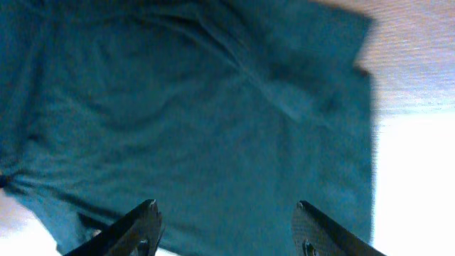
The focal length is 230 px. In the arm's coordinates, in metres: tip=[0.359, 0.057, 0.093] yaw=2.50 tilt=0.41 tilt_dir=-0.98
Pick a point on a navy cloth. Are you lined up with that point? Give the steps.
Navy cloth: pixel (185, 103)
Where the gripper would land: (274, 136)
Gap right in the picture ≈ -0.081 m
Gap up in the picture ≈ 0.020 m
Picture right, in the arm's axes = (cos(yaw), sin(yaw)) = (cos(2.50), sin(2.50)) = (-0.801, 0.598)
Picture up, in the arm's axes = (-sin(yaw), cos(yaw)) = (-0.598, -0.801)
Move = gap right * picture right + gap up * picture up = -0.081 * (-0.801, 0.598) + 0.020 * (-0.598, -0.801) = (0.053, -0.064) m
Target = tip + move = (0.359, 0.057) + (0.053, -0.064) = (0.412, -0.007) m
Distance to move = sqrt(0.053^2 + (-0.064)^2) = 0.083 m
Lined up (within 0.02 m)? 0.083 >= 0.02, so no
